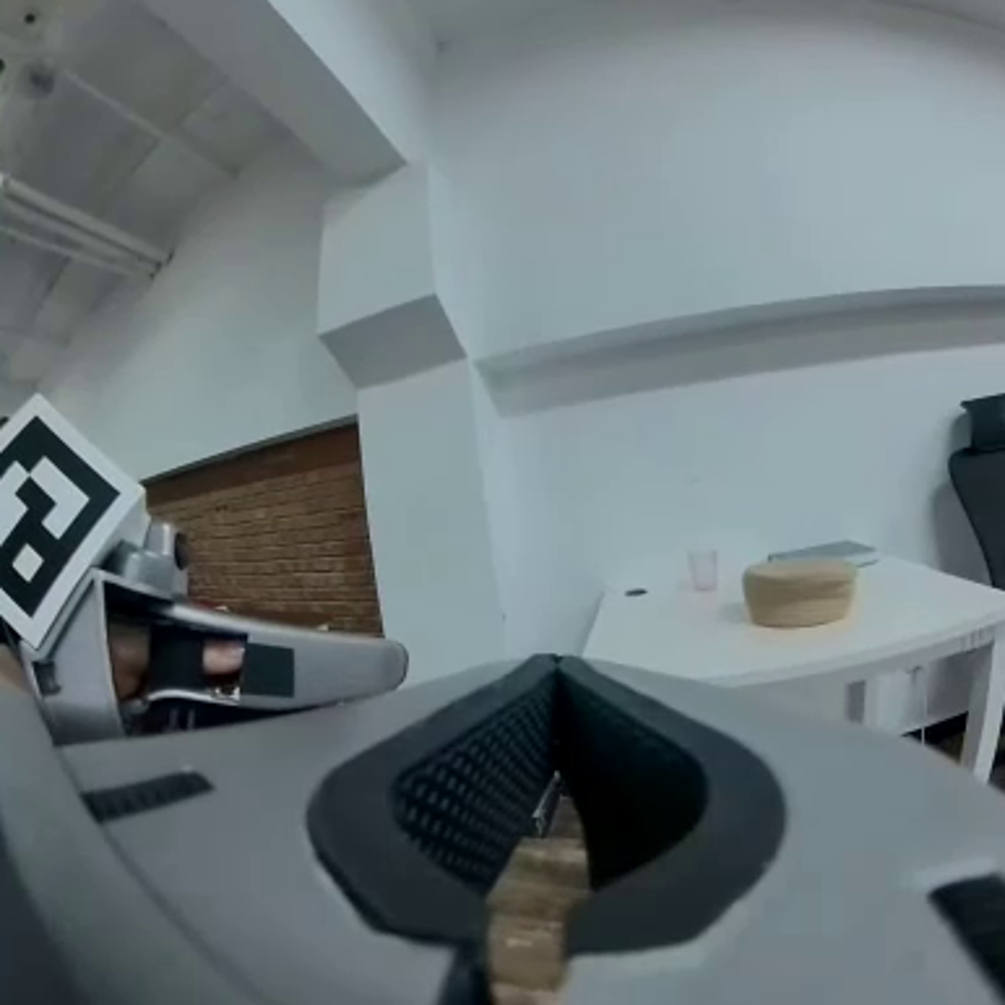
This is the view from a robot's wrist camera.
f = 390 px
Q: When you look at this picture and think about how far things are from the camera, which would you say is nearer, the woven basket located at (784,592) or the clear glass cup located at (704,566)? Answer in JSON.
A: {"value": "woven basket"}
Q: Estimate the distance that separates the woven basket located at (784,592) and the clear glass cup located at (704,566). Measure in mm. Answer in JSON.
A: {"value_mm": 327}
